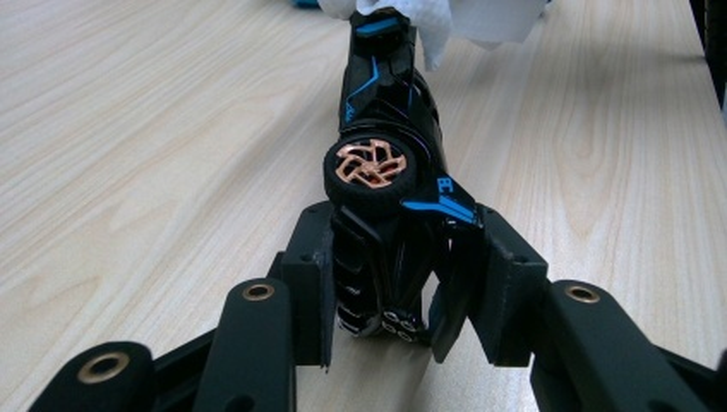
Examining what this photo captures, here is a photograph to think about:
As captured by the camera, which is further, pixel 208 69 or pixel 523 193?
pixel 208 69

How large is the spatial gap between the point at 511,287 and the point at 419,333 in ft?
0.18

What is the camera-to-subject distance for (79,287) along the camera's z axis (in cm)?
13.9

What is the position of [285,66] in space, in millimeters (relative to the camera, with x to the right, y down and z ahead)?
(-50, -90, 239)

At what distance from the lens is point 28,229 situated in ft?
0.51

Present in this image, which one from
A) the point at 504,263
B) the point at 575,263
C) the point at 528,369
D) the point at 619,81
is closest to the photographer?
the point at 504,263

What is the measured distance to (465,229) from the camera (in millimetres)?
80

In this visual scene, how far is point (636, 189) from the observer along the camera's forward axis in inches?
6.71

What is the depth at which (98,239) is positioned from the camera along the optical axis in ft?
0.50

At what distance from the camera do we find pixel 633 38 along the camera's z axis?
0.26m

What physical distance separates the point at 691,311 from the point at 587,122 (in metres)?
0.11

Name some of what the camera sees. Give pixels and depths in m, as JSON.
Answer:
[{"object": "toy car", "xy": [386, 172], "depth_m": 0.076}]

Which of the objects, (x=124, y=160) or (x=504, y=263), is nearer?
(x=504, y=263)

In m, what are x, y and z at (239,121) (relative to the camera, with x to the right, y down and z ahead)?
(-0.068, -0.046, 0.203)

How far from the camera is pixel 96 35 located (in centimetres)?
26.6

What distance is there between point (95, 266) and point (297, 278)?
11.9 cm

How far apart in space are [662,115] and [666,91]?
28 millimetres

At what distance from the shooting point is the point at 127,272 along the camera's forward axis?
0.14 metres
